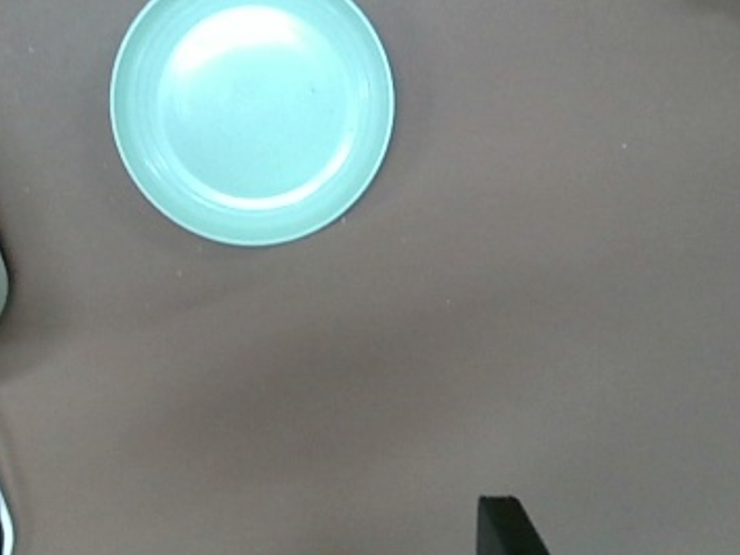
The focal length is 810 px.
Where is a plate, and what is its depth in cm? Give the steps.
Position in the image: (252, 80)
Endpoints: (151, 2), (353, 203)
Apparent span = sqrt((353 - 151)^2 + (203 - 2)^2) = 285 px
True span ≈ 19.9 cm
Depth = focal length * true span / apparent span = 810 * 19.9 / 285 = 56.6 cm
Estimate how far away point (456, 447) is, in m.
0.635
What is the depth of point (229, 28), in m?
0.569
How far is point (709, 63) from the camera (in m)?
0.588
